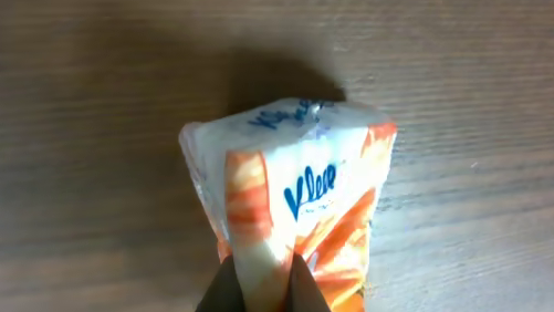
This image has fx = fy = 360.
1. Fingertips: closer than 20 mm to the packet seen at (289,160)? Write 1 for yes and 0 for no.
0
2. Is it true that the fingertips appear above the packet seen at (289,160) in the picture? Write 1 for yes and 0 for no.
0
